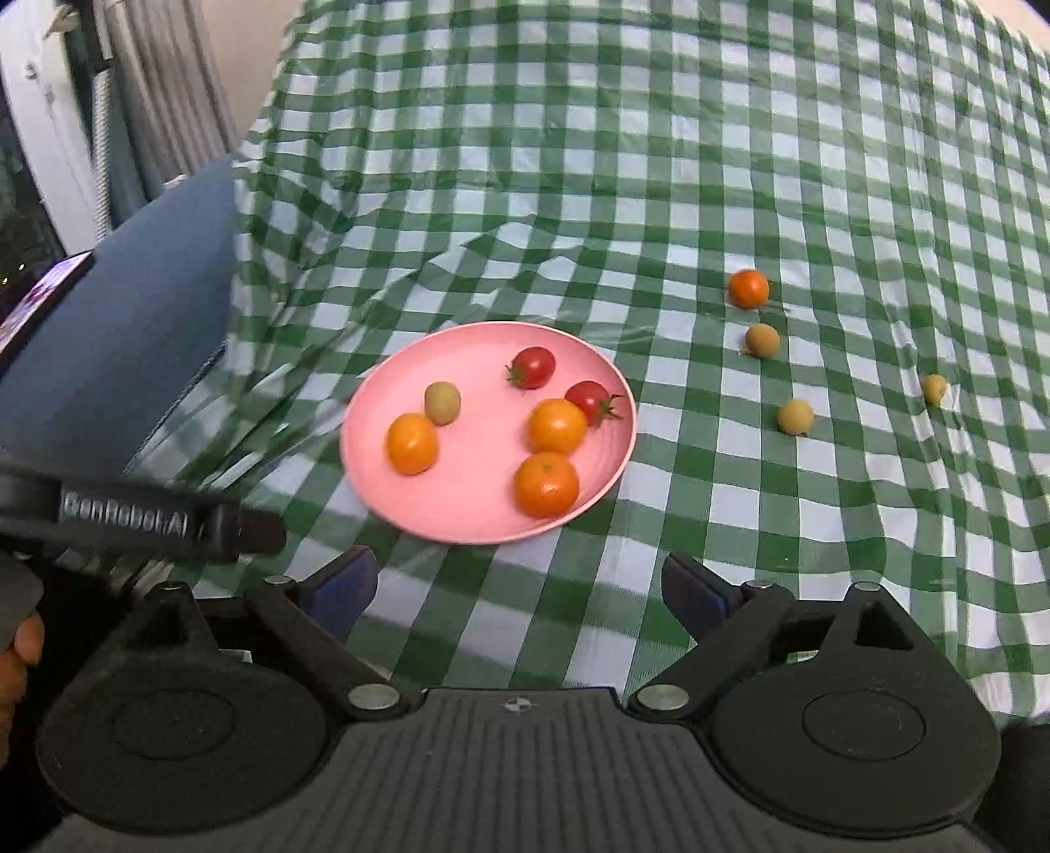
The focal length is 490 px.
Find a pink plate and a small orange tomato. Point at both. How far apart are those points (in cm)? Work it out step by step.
Pink plate: at (461, 502), depth: about 30.5 cm
Small orange tomato: at (545, 481), depth: about 27.7 cm
Offset in the image plane: about 5.3 cm
Depth offset = 30.5 - 27.7 = 2.8 cm
Distance = sqrt(offset in the image plane^2 + depth offset^2) = sqrt(5.3^2 + 2.8^2) = 6.0 cm
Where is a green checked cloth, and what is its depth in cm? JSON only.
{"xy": [577, 167], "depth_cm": 49.6}
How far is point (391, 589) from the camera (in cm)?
27.0
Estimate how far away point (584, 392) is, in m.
0.330
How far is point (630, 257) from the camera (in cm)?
46.9
